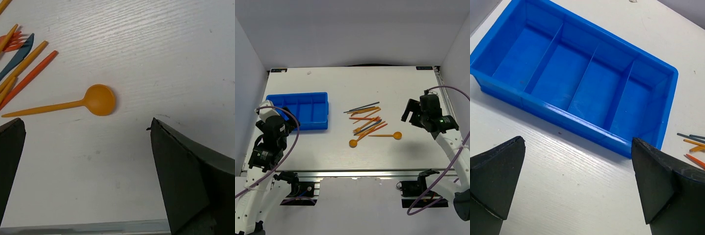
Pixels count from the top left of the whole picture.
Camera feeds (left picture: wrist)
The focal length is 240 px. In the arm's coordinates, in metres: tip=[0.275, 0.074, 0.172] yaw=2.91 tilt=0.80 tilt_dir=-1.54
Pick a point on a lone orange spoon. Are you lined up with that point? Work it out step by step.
Lone orange spoon: pixel (100, 99)
Where the gripper would land if lowered vertically: (123, 97)
Error right in the image ≈ -0.028 m
Error up in the image ≈ -0.003 m
Image right, in the arm's axes = (cos(yaw), sin(yaw)) = (cos(2.91), sin(2.91)) = (-0.973, 0.230)
Image up, in the arm's axes = (-sin(yaw), cos(yaw)) = (-0.230, -0.973)
Move = error right × image right + error up × image up = -0.028 × (-0.973, 0.230) + (-0.003) × (-0.230, -0.973) = (0.028, -0.004) m
Goal = tip + move = (0.275, 0.074) + (0.028, -0.004) = (0.303, 0.070) m
Length of the move = √(0.028² + (-0.004)²) = 0.028 m
Lined up (within 0.02 m)? 0.028 ≥ 0.02, so no
